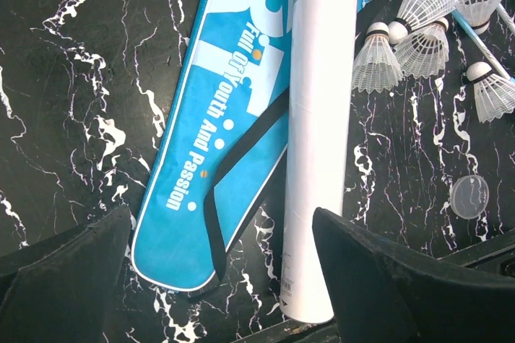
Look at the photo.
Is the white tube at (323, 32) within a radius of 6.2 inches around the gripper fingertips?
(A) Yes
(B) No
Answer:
B
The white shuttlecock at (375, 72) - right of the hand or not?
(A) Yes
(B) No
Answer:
A
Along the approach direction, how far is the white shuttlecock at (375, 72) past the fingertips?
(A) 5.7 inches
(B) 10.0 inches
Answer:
B
